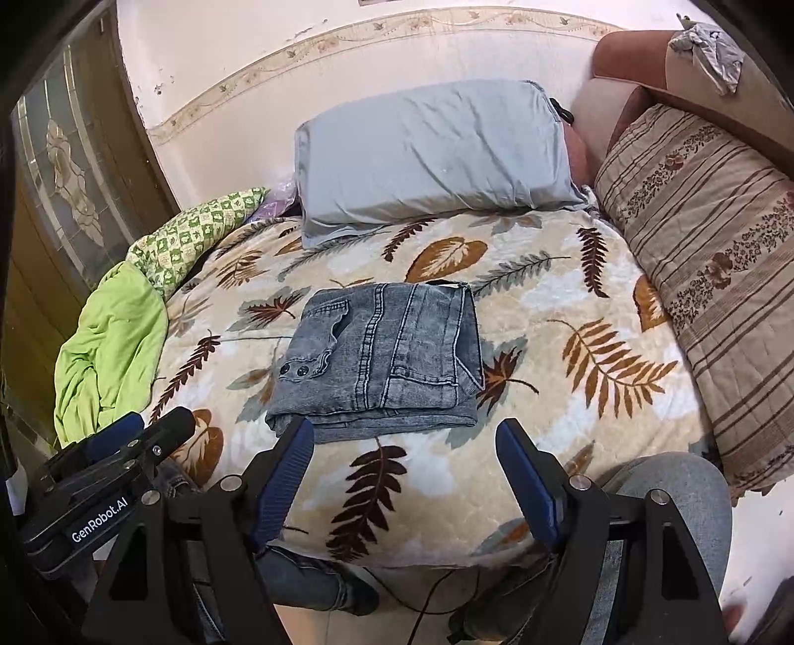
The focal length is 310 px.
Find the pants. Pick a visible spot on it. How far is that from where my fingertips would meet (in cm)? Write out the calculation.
Where the fingertips would meet: at (404, 423), depth ≈ 12.9 cm
Pants: at (387, 367), depth ≈ 31.7 cm
Forward = object depth - fingertip depth = 31.7 - 12.9 = 18.8 cm
Right of the fingertips ≈ -1.6 cm
Down from the fingertips ≈ -0.6 cm
Straight-line distance = √(forward² + right² + down²) = √(18.8² + (-1.6)² + (-0.6)²) = 18.9 cm
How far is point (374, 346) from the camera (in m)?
0.338
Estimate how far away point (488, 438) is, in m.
0.290
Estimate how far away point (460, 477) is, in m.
0.271
